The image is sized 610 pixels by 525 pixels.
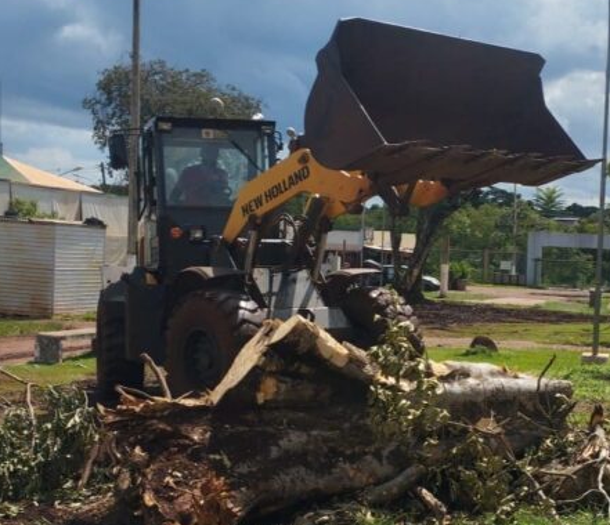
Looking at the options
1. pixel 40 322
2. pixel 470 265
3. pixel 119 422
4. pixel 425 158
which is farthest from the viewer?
pixel 470 265

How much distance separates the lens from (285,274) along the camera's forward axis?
9.67 m

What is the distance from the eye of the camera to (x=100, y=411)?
6754 mm

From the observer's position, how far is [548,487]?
6598 millimetres

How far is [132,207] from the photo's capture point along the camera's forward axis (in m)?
14.4

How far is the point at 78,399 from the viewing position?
8.19 m

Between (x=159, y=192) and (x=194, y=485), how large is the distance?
5.19 m

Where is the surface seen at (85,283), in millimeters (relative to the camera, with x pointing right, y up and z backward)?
(-6083, -599, -27443)

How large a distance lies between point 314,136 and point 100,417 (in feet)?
9.12

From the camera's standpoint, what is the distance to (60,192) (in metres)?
35.5

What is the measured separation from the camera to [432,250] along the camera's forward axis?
5059 cm

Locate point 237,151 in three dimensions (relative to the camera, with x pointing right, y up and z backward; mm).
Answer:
(-729, 1201, -10652)

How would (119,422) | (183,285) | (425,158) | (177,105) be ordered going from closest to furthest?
(119,422)
(425,158)
(183,285)
(177,105)

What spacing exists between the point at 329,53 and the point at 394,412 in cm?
300

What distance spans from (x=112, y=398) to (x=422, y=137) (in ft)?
16.7

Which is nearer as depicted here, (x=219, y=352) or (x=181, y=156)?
(x=219, y=352)

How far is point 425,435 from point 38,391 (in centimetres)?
676

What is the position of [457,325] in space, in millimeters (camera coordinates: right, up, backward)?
(4309, -1782, -27549)

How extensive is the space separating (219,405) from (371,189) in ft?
8.25

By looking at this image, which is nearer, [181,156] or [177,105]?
[181,156]

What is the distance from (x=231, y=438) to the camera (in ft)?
20.3

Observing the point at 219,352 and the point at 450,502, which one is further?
the point at 219,352

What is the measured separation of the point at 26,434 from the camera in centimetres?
766
